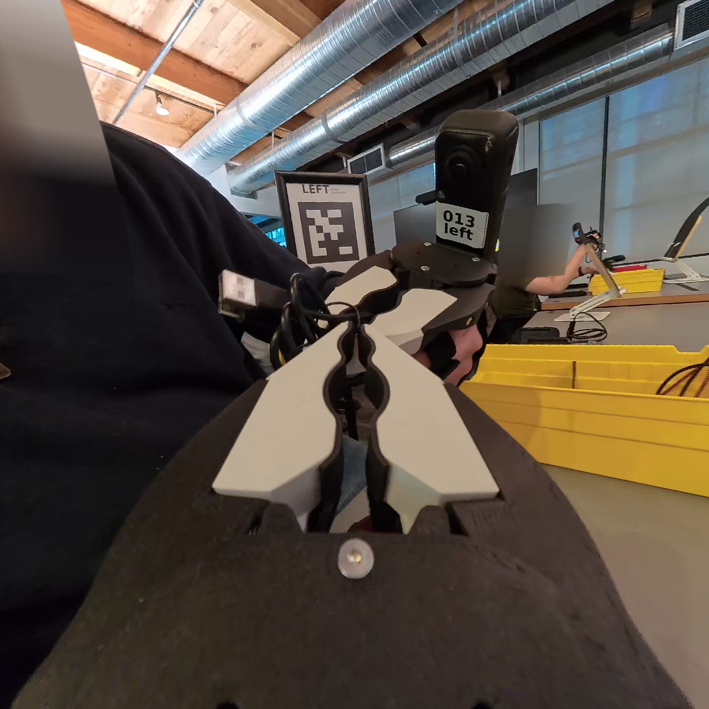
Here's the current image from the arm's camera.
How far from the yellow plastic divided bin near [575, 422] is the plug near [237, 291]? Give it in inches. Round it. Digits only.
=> 14
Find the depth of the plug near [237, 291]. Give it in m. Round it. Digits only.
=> 0.11
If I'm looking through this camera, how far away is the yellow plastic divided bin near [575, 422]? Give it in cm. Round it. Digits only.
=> 32
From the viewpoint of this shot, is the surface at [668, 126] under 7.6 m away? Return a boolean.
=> true
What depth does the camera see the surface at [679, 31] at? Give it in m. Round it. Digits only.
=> 2.65
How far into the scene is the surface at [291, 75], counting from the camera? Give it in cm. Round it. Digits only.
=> 271
